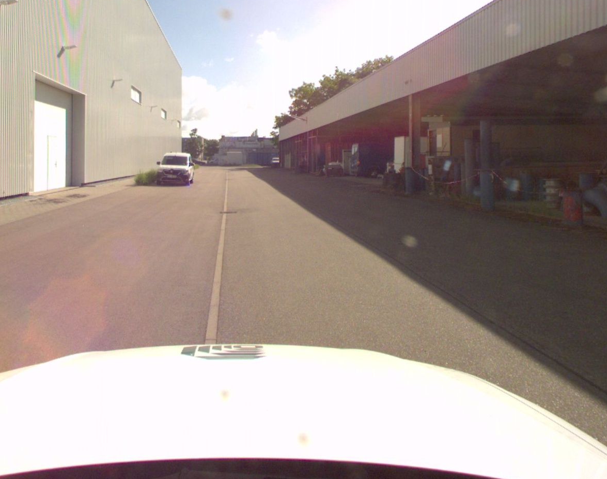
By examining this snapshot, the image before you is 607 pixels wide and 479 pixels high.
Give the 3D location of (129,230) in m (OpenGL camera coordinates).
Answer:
(-3.68, 0.16, -10.16)

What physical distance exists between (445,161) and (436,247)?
11946mm

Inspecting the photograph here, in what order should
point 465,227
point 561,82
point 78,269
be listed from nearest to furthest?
point 78,269
point 465,227
point 561,82

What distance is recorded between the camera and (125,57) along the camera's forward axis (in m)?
30.4

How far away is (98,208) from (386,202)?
29.2 feet

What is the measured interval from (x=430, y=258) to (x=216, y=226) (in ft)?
17.7

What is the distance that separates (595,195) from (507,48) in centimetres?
435

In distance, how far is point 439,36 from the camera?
696 inches

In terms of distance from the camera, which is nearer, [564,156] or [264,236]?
[264,236]

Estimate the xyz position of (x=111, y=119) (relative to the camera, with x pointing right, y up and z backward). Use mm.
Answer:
(-11258, 6810, -27327)

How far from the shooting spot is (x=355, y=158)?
1343 inches

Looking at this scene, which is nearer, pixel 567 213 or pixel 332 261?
pixel 332 261

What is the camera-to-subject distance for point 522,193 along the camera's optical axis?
55.6 ft

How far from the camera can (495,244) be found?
29.3ft

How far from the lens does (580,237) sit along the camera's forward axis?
973 centimetres

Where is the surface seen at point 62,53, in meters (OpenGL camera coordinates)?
(-9.92, 7.45, -18.42)

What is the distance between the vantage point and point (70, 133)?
22.0 meters

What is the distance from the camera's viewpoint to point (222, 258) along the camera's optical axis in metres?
7.81

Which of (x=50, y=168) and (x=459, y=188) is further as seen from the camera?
(x=50, y=168)

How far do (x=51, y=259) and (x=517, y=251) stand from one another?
6926mm

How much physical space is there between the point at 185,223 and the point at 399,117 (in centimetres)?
3519

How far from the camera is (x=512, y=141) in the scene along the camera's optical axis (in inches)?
886

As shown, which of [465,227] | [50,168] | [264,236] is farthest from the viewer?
[50,168]
